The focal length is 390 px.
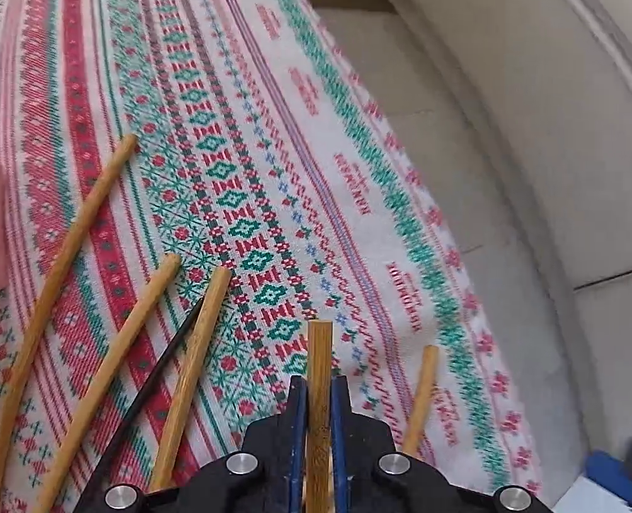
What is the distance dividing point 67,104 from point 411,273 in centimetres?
20.8

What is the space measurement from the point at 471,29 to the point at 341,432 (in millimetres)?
850

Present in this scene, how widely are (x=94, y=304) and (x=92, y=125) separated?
94 mm

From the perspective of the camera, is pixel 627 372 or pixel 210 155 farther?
pixel 627 372

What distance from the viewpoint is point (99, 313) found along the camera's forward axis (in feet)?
0.48

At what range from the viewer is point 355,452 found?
7.8 cm

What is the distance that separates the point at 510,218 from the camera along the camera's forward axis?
0.70 m

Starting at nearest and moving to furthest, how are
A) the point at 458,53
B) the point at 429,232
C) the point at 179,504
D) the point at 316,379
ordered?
the point at 179,504 → the point at 316,379 → the point at 429,232 → the point at 458,53

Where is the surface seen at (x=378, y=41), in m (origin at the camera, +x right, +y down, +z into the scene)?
(0.130, -0.464, 0.737)

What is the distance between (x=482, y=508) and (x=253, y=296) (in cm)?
13.0

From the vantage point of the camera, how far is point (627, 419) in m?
0.55

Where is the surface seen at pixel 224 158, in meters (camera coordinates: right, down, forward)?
(-0.046, -0.050, 0.187)

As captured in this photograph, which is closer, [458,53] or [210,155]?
[210,155]

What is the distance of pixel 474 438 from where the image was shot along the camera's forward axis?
18.0cm

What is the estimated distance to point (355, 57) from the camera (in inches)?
27.32

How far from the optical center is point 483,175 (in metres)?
0.71

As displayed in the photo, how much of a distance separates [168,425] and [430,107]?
0.74 m

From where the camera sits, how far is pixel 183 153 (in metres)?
0.18

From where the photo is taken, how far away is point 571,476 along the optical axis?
59.5 centimetres

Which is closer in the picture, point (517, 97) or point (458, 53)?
point (517, 97)

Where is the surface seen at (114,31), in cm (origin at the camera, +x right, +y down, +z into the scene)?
(-12.5, -14.4, 18.9)

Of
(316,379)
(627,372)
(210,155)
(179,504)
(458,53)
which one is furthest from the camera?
(458,53)

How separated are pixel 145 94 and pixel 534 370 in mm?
731
